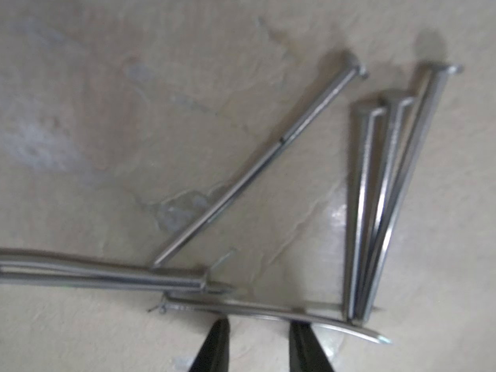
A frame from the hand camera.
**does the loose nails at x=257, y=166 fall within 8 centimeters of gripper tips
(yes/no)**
Yes.

